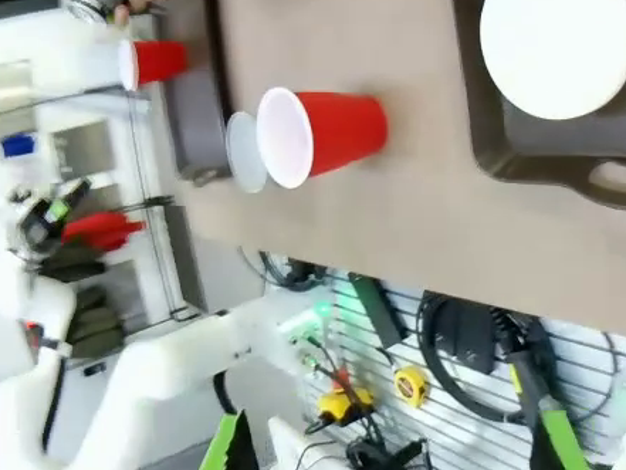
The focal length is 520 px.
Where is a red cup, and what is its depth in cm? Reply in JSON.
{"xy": [311, 132], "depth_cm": 43.7}
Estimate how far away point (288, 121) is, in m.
0.484
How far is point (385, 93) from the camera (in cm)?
50.3
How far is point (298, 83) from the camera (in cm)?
60.9
